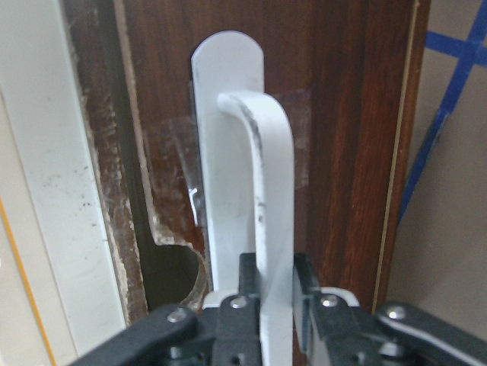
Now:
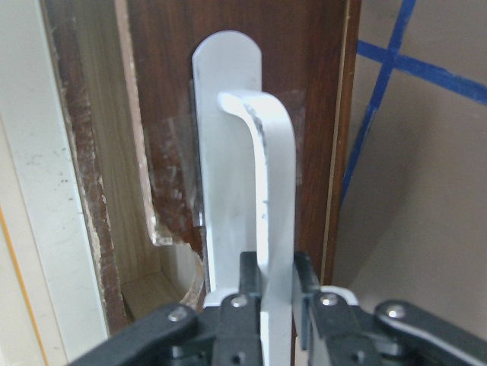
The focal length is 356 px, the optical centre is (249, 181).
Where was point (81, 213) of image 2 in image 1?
[105, 240]
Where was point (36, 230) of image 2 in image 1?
[54, 261]
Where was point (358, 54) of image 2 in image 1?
[426, 48]
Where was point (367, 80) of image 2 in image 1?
[437, 79]
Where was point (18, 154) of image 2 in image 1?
[33, 175]
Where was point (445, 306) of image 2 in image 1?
out of view
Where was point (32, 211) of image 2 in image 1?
[50, 240]
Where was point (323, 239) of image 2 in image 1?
[378, 262]
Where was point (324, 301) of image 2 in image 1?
on the gripper
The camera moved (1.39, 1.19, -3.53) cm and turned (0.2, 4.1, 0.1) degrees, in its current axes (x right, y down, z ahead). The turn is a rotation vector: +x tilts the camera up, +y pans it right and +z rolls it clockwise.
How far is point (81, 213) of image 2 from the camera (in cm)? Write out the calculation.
Match in image 1: (105, 240)
Lens distortion: small
Corrected for the turn = (105, 240) rotated by (-0.2, -4.1, -0.1) degrees = (74, 243)
Disparity in y = 243 - 213 = 30 px
Pixels from centre = 243 - 181 = 62 px
Depth = (focal length × move down - pixels from centre × move ahead) / disparity = (356 × 1.19 - 62 × (-3.53)) / 30 = (423.64 - (-218.86)) / 30 = 642.5 / 30 = 21.4 cm
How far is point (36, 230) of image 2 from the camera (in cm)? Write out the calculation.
Match in image 1: (54, 261)
Lens distortion: small
Corrected for the turn = (54, 261) rotated by (-0.2, -4.1, -0.1) degrees = (19, 266)
Disparity in y = 266 - 230 = 36 px
Pixels from centre = 266 - 181 = 85 px
Depth = (focal length × move down - pixels from centre × move ahead) / disparity = (356 × 1.19 - 85 × (-3.53)) / 36 = (423.64 - (-300.05)) / 36 = 723.69 / 36 = 20.1 cm
